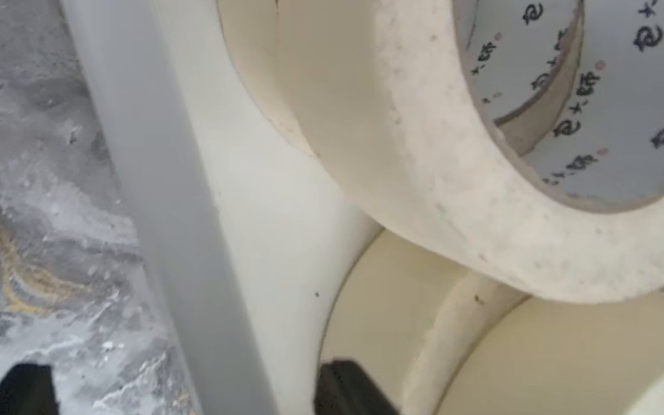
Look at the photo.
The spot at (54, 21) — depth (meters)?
0.131 m
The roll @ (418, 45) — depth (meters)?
0.098 m
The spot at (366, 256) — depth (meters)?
0.164 m
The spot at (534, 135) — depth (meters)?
0.158 m
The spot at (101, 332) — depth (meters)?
0.154 m
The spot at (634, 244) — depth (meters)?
0.134 m
